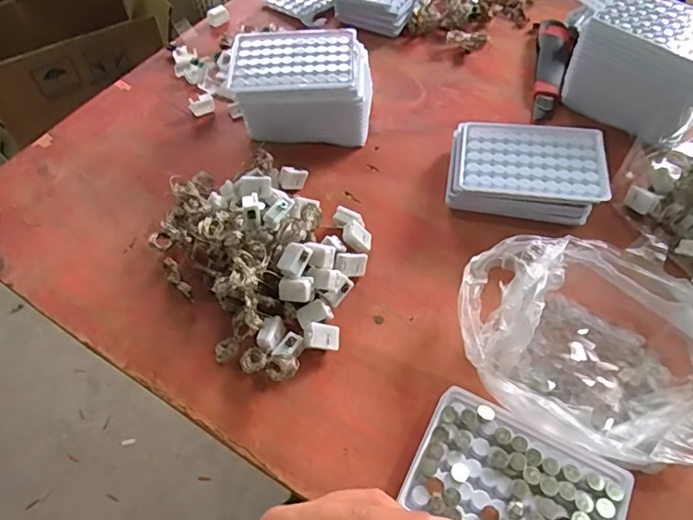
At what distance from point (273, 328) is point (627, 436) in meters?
0.27

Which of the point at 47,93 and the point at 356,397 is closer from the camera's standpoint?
the point at 356,397

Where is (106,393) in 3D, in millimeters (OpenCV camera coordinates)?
(-441, 246, 941)

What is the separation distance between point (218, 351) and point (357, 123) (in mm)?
272

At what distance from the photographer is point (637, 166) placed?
0.50 metres

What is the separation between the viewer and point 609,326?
1.391ft

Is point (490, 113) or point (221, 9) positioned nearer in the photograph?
point (490, 113)

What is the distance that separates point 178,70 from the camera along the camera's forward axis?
630mm

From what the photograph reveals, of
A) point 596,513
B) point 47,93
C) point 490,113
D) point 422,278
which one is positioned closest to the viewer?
point 596,513

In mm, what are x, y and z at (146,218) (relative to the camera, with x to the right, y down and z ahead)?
(-195, -41, 500)

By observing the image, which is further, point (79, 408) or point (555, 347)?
point (79, 408)

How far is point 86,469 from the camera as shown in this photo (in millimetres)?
871

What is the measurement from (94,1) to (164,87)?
2.913 ft

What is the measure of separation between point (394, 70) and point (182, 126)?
0.27 m

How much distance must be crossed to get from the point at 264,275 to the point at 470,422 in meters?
0.20

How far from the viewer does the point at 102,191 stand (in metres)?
0.52

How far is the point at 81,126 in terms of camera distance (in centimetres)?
57.8

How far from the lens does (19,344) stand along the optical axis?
39.31 inches

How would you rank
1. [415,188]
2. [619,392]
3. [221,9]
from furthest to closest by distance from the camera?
1. [221,9]
2. [415,188]
3. [619,392]

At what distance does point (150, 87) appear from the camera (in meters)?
0.62

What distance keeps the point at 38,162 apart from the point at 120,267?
183 mm

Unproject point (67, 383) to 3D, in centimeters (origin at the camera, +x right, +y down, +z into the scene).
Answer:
(-52.0, 23.0, 95.4)

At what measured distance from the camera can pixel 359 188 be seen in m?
0.52
